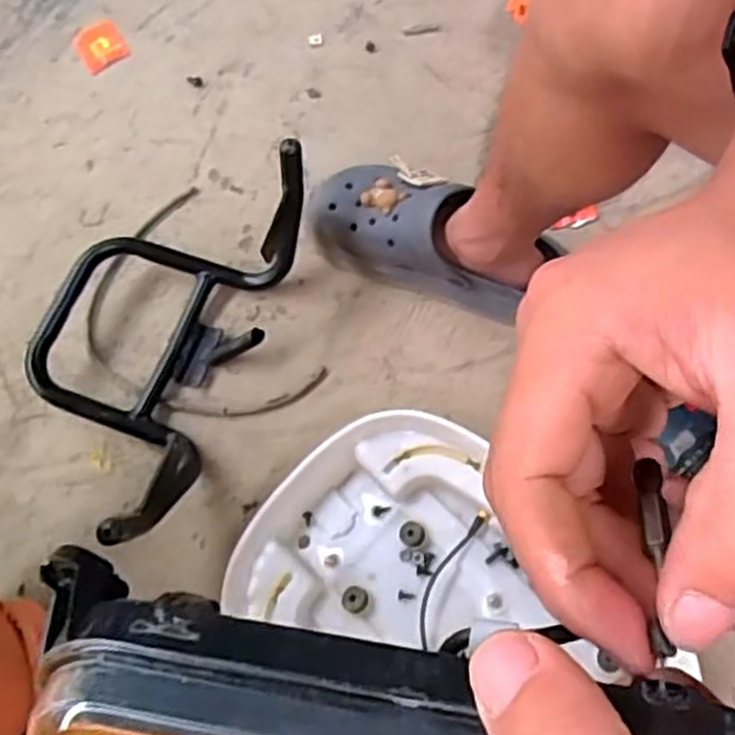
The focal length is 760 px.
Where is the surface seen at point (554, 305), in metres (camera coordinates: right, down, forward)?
(0.041, -0.014, 0.161)

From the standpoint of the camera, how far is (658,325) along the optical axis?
0.509ft

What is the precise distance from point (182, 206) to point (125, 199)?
0.226 ft

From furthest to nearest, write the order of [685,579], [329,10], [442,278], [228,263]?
[329,10], [228,263], [442,278], [685,579]

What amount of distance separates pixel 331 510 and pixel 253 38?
21.70 inches

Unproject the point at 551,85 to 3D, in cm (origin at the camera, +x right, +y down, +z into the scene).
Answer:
(10.0, -15.2, 38.6)

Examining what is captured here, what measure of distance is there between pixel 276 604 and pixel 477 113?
1.690 ft

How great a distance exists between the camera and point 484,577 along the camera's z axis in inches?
25.10

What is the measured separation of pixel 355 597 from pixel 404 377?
0.193 meters

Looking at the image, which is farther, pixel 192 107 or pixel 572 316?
pixel 192 107

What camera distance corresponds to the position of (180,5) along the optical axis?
3.028 ft

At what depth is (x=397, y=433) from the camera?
0.666m

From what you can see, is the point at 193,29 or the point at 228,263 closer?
the point at 228,263

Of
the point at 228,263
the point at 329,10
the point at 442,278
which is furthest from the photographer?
the point at 329,10

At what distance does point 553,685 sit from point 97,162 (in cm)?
84.8

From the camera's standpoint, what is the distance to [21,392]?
31.54 inches

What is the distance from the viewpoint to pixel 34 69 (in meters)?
0.943

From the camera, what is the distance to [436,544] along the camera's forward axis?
2.152 ft

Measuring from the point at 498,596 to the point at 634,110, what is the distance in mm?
415

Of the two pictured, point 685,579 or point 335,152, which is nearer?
point 685,579

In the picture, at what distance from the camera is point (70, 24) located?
3.111 feet

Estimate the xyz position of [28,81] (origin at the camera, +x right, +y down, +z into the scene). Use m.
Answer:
(-0.393, -0.343, 0.935)

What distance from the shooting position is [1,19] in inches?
38.34
